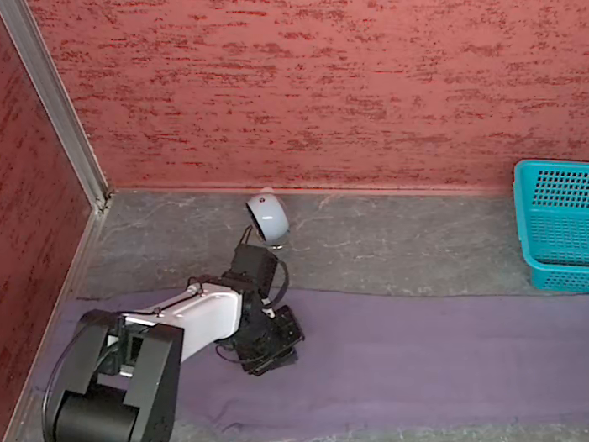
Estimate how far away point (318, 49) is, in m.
1.01
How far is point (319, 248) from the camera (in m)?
1.15
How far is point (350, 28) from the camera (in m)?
0.98
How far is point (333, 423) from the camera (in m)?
0.92
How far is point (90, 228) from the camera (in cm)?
123.4
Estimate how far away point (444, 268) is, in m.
1.13
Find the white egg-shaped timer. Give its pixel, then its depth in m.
(266, 211), 1.095 m
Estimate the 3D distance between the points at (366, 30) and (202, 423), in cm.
66.9
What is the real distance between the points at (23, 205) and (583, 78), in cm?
97.8
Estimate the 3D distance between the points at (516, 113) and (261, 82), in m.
0.47
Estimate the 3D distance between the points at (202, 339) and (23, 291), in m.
0.53
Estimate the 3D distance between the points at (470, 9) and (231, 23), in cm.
38.2
